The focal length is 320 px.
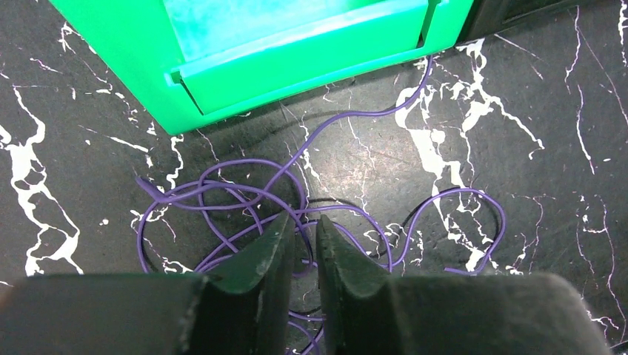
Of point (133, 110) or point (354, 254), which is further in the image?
point (133, 110)

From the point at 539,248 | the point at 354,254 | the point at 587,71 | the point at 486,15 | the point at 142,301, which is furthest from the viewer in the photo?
the point at 539,248

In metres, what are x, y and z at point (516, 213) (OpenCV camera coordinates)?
(0.121, 0.019, 0.185)

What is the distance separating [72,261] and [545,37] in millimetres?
268

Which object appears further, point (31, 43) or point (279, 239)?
point (31, 43)

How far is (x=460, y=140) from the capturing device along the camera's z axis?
0.171 m

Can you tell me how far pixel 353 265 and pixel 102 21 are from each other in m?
0.089

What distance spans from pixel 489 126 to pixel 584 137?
6.0 cm

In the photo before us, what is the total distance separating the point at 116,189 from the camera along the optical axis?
6.06 inches

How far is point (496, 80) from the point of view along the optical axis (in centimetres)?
16.6

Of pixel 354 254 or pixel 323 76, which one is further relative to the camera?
pixel 323 76

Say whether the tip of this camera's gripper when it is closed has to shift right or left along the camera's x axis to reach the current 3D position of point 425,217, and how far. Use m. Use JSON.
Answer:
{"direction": "right", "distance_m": 0.068}

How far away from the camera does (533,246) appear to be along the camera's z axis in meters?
0.191

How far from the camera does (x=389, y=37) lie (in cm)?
11.7

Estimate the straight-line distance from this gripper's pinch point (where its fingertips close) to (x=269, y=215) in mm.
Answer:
25

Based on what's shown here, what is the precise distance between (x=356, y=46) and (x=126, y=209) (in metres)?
0.131

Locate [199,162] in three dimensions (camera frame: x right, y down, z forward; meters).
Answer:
(-0.053, -0.009, 0.156)

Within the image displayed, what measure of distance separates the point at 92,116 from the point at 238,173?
71 mm

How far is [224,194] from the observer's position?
161 millimetres

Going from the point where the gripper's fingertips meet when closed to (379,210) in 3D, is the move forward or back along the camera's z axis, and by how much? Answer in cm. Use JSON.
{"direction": "forward", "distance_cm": 2.4}

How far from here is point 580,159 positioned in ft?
0.599

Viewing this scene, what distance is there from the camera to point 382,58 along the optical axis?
123mm

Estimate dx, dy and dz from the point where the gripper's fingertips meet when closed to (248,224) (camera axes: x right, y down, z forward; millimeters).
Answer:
(-28, 5, 16)

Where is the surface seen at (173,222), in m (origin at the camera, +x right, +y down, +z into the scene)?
(-0.068, 0.021, 0.161)

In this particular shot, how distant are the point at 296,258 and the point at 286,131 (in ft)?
0.224

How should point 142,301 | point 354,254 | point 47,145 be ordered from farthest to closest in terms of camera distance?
1. point 47,145
2. point 354,254
3. point 142,301

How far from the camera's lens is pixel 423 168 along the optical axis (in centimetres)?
17.2
